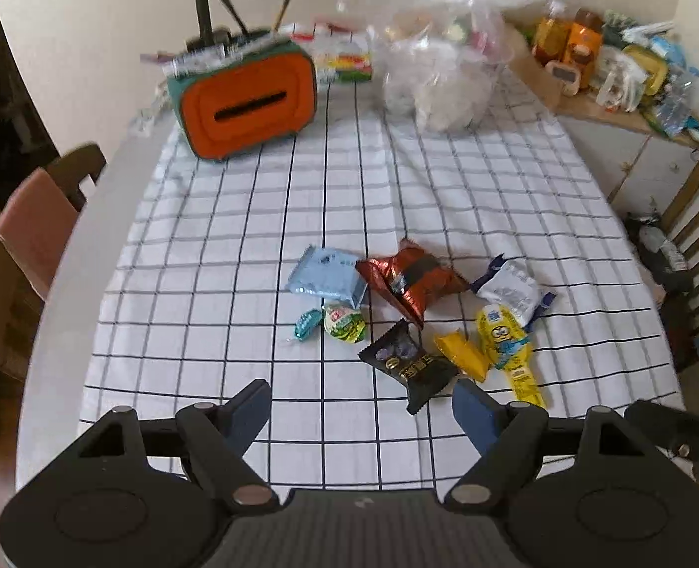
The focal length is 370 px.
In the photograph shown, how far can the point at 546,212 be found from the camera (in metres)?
0.449

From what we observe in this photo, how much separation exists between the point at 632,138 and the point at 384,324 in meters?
0.740

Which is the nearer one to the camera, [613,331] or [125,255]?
[613,331]

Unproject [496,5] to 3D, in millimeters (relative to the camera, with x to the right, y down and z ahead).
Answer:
(202, -398, 388)

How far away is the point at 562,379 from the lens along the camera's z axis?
12.86 inches

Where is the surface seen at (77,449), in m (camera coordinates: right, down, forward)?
(-0.067, 0.039, 0.066)

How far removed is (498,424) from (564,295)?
0.350 meters

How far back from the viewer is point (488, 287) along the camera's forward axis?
37.0 centimetres

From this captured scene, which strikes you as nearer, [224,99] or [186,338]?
[186,338]

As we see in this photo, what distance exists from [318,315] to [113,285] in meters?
0.259

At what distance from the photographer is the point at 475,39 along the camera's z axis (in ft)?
1.373

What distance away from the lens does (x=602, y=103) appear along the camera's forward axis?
0.587 m

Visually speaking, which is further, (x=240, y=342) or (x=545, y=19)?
(x=545, y=19)

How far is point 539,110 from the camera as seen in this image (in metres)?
0.584

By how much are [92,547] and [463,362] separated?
12.05 inches

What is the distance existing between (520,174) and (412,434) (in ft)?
1.308

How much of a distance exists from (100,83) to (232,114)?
640 millimetres

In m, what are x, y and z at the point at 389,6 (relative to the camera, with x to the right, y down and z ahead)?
(0.053, -0.399, 0.422)

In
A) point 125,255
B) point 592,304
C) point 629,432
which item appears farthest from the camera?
point 125,255

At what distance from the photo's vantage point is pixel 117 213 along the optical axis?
1.490 ft

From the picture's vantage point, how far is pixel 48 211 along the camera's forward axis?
1.603 feet

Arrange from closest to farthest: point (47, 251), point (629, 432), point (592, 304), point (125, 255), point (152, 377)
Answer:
point (629, 432) → point (152, 377) → point (592, 304) → point (125, 255) → point (47, 251)

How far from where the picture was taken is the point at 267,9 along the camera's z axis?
66.7 centimetres
